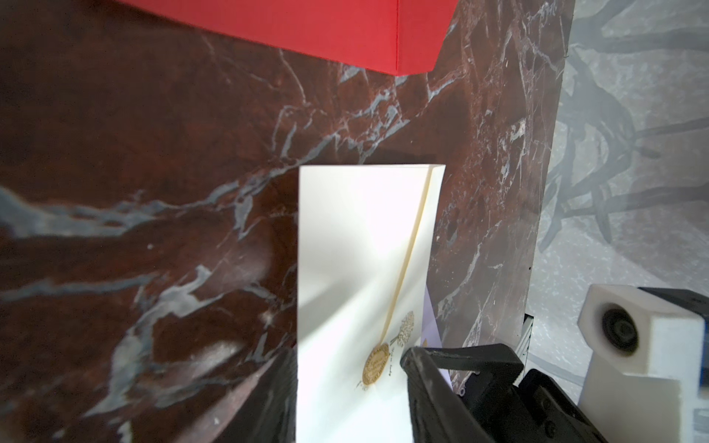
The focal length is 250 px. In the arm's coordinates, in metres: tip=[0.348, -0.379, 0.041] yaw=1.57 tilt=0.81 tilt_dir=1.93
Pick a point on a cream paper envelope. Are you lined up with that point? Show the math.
Cream paper envelope: at (365, 208)
Going straight down, the gripper lands at: (317, 332)
Offset right in the picture ≈ 0.029 m
Offset up in the picture ≈ 0.049 m
Picture right, in the arm's axes = (cos(yaw), sin(yaw)) = (cos(1.57), sin(1.57)) = (0.001, 1.000)
Picture up, in the arm's axes = (-sin(yaw), cos(yaw)) = (-1.000, 0.001)
Move = offset right * picture right + offset up * picture up = 0.029 * (0.001, 1.000) + 0.049 * (-1.000, 0.001) = (-0.049, 0.029) m
Target = tip + move = (0.348, -0.379) + (-0.049, 0.029) = (0.299, -0.350) m
Distance to move = sqrt((-0.049)^2 + 0.029^2) = 0.057 m
Lined up (within 0.02 m)? 0.057 >= 0.02, so no
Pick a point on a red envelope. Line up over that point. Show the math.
Red envelope: at (385, 35)
Going straight down, the gripper lands at: (317, 332)
Offset right in the picture ≈ 0.041 m
Offset up in the picture ≈ 0.122 m
Picture right, in the arm's axes = (cos(yaw), sin(yaw)) = (cos(1.57), sin(1.57)) = (0.001, 1.000)
Picture up, in the arm's axes = (-sin(yaw), cos(yaw)) = (-1.000, 0.001)
Move = offset right * picture right + offset up * picture up = 0.041 * (0.001, 1.000) + 0.122 * (-1.000, 0.001) = (-0.122, 0.041) m
Target = tip + move = (0.348, -0.379) + (-0.122, 0.041) = (0.226, -0.338) m
Distance to move = sqrt((-0.122)^2 + 0.041^2) = 0.129 m
Lined up before the move (within 0.02 m)? 0.129 >= 0.02, so no
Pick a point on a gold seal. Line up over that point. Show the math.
Gold seal: at (377, 359)
Going straight down, the gripper lands at: (317, 332)
Offset right in the picture ≈ 0.043 m
Offset up in the picture ≈ -0.038 m
Picture right, in the arm's axes = (cos(yaw), sin(yaw)) = (cos(1.57), sin(1.57)) = (0.001, 1.000)
Picture up, in the arm's axes = (-sin(yaw), cos(yaw)) = (-1.000, 0.001)
Move = offset right * picture right + offset up * picture up = 0.043 * (0.001, 1.000) + (-0.038) * (-1.000, 0.001) = (0.038, 0.043) m
Target = tip + move = (0.348, -0.379) + (0.038, 0.043) = (0.386, -0.336) m
Distance to move = sqrt(0.038^2 + 0.043^2) = 0.057 m
Lined up before the move (within 0.02 m)? 0.057 >= 0.02, so no
